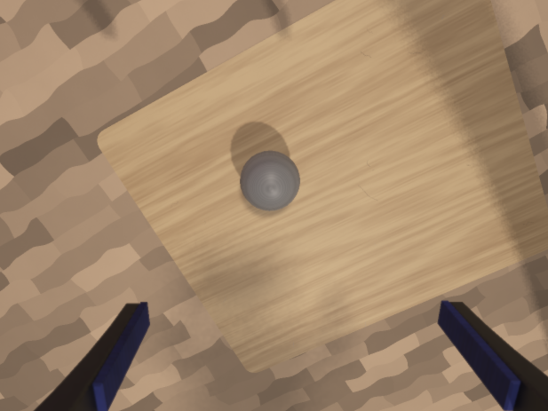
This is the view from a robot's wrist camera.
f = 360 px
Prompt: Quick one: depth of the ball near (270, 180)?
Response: About 0.216 metres

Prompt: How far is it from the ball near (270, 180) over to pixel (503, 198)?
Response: About 0.179 metres

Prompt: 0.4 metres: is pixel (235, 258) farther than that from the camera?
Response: Nope

